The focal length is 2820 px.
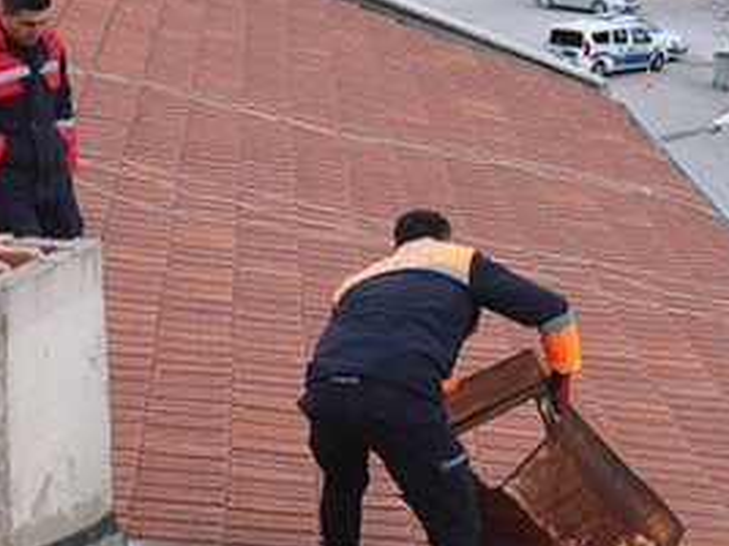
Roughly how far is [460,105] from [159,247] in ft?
20.0

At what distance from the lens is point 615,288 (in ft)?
46.9

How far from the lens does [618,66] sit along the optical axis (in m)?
66.0

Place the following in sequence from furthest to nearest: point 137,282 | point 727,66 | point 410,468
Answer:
point 727,66
point 137,282
point 410,468

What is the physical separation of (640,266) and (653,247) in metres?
0.66

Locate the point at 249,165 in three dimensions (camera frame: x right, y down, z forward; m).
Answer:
(-0.60, -0.56, 14.75)

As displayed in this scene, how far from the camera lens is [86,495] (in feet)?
25.6

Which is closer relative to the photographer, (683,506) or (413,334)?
(413,334)

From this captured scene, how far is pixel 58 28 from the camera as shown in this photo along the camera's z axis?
1673 centimetres

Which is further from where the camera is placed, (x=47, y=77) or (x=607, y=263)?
(x=607, y=263)

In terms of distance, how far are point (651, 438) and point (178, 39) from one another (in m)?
6.88

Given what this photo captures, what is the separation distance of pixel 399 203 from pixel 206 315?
334 cm

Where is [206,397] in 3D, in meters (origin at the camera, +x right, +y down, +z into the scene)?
(-0.58, 0.46, 10.41)

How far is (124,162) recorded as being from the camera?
14009 mm

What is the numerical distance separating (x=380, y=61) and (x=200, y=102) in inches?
132

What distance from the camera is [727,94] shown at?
208ft

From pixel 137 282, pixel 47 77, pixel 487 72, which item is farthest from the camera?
pixel 487 72

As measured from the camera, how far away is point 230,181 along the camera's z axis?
46.7 ft

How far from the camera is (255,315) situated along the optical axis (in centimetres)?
1181

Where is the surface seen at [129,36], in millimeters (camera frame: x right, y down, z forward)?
(-1436, -1446, 17223)

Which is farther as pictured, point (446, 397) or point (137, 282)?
point (137, 282)

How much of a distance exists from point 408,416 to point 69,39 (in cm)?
914

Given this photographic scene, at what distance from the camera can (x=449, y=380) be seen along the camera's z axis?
8151mm
